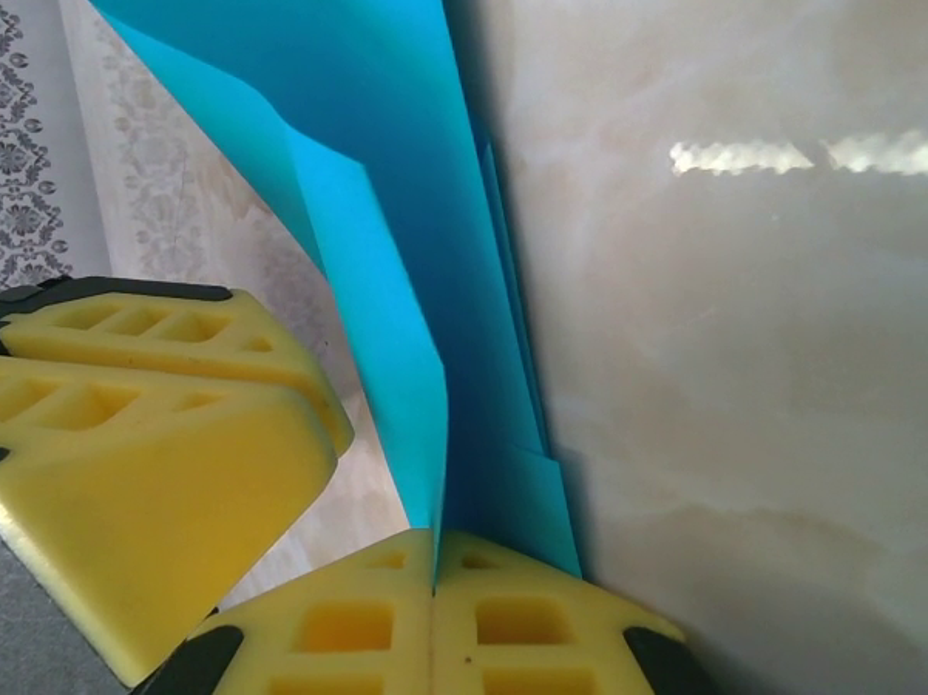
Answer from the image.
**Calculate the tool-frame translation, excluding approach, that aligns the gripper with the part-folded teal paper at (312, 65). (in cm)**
2.0 centimetres to the left, then 6.9 centimetres up

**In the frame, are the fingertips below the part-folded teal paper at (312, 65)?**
yes

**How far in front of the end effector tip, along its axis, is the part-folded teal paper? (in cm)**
~3.6 centimetres

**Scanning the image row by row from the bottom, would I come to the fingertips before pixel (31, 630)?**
no

